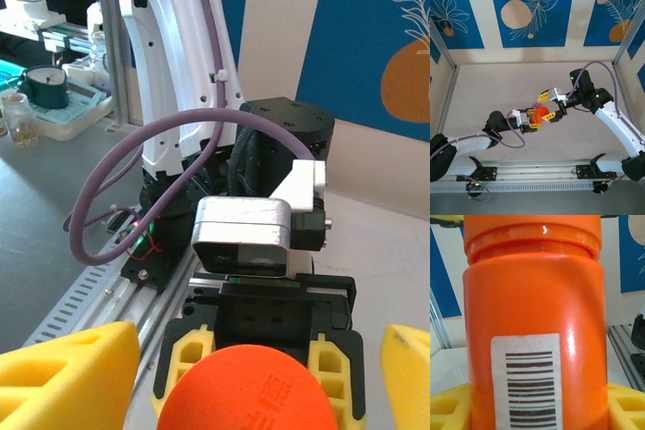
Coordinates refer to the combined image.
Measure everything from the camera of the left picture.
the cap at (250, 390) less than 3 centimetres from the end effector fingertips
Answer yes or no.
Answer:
yes
